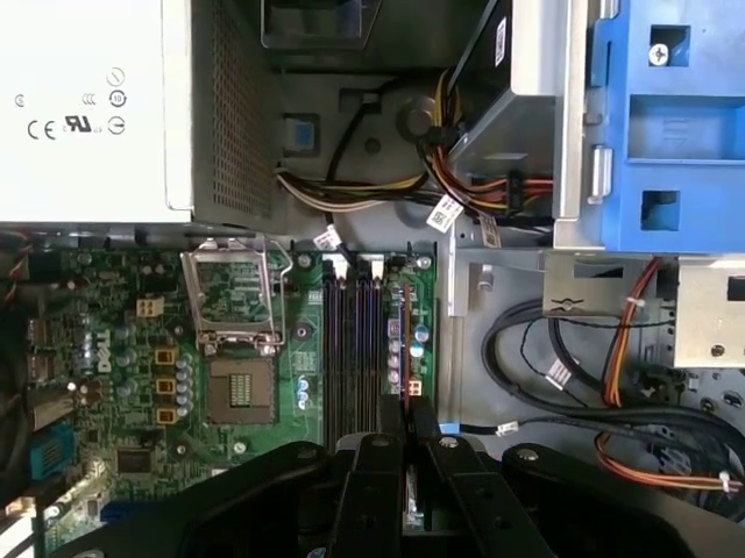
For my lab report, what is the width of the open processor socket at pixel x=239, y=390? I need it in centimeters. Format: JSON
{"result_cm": 4.1}
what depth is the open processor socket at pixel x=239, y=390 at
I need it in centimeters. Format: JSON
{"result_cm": 28.2}
